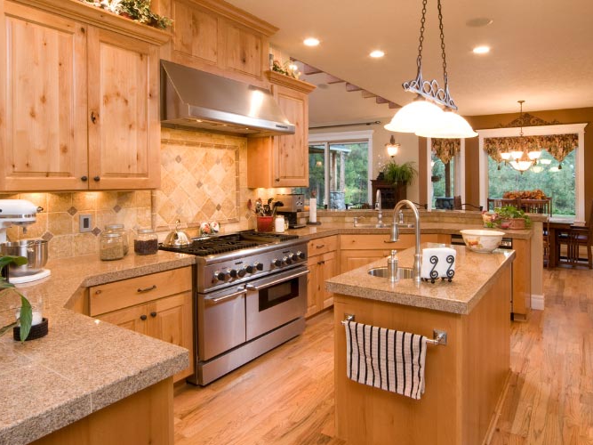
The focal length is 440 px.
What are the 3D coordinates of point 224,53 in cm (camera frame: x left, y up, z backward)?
(57, 134, -353)

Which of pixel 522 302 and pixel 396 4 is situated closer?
pixel 396 4

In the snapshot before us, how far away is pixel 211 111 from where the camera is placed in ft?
10.1

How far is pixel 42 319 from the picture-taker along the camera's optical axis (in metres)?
1.36

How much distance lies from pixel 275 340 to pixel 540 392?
1.93m

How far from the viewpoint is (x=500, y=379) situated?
8.98 ft

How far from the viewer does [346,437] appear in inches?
85.8

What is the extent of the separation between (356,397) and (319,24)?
124 inches

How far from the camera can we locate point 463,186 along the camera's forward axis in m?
9.17

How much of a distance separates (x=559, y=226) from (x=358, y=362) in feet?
20.3

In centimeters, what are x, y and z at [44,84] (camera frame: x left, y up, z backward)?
(133, 73, -239)

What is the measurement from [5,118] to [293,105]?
103 inches

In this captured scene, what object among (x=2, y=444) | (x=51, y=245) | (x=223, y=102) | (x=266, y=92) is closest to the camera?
(x=2, y=444)

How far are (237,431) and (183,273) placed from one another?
996 millimetres

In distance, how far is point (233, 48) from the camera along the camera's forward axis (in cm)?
361

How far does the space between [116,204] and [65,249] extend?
1.50ft

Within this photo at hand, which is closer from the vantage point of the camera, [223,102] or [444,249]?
[444,249]

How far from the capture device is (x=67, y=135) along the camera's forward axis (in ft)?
8.23

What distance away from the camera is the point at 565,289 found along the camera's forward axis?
5.53 meters

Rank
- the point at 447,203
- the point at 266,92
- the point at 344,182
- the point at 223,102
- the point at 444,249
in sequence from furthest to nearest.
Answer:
the point at 344,182 → the point at 447,203 → the point at 266,92 → the point at 223,102 → the point at 444,249

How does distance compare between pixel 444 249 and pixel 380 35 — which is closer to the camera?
pixel 444 249

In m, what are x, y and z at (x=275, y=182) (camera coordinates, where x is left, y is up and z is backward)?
(0.20, 0.37, -4.13)

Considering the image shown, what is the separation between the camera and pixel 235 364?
316 cm
